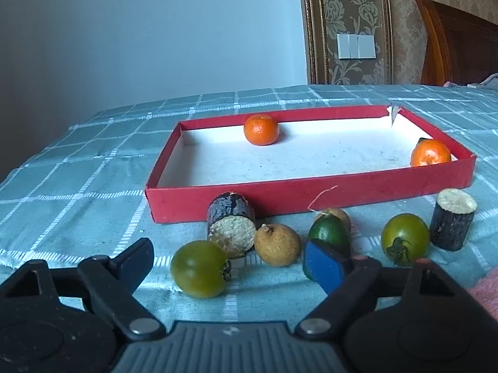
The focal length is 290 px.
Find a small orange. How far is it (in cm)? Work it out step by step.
Location: (261, 131)
Edge pixels: (243, 130), (279, 130)
Apparent size = 279 - 243 = 36 px
Physical size ~ 4.3 cm
Depth = focal length * physical size / apparent size = 290 * 4.3 / 36 = 34.6 cm
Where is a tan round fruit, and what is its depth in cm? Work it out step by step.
Location: (277, 242)
Edge pixels: (277, 223), (277, 266)
Apparent size = 266 - 223 = 43 px
Physical size ~ 2.7 cm
Depth = focal length * physical size / apparent size = 290 * 2.7 / 43 = 18.2 cm
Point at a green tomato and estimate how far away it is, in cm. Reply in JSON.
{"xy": [198, 266], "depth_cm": 15.3}
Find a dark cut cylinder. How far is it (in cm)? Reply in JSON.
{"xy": [455, 207], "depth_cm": 15.5}
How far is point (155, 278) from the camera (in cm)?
18.1
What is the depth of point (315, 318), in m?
0.063
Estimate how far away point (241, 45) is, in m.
0.889
